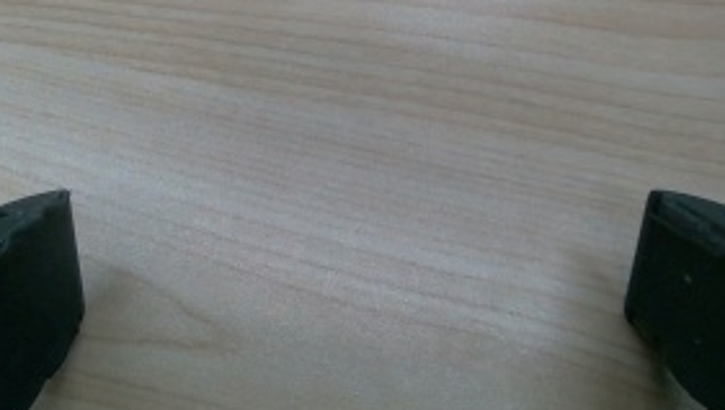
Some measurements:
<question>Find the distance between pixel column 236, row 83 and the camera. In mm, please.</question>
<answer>Roughly 115 mm</answer>
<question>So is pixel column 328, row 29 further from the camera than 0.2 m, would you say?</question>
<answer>No</answer>
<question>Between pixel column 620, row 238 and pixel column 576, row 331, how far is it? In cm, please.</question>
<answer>Roughly 2.0 cm</answer>
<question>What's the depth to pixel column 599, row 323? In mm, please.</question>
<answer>Roughly 101 mm</answer>
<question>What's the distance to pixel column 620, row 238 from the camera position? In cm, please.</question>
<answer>Roughly 10.8 cm</answer>
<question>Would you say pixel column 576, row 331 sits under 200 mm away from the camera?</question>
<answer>Yes</answer>
